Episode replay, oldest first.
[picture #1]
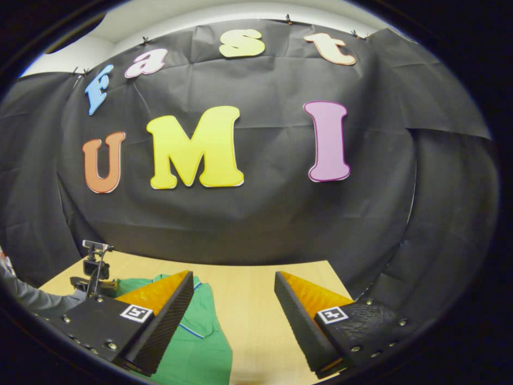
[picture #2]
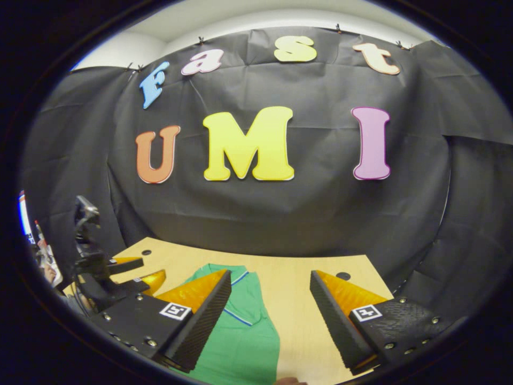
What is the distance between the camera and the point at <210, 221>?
0.713 m
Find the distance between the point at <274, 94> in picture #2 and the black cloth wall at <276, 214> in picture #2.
0.552 m
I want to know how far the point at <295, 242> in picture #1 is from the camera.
0.645 m
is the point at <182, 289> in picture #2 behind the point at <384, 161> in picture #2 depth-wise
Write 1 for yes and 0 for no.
0
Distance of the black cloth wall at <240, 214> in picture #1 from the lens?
0.607 m
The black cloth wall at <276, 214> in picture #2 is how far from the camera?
0.644 m
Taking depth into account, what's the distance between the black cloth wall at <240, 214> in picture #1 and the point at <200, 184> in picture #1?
0.186 m
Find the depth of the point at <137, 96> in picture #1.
0.547 m
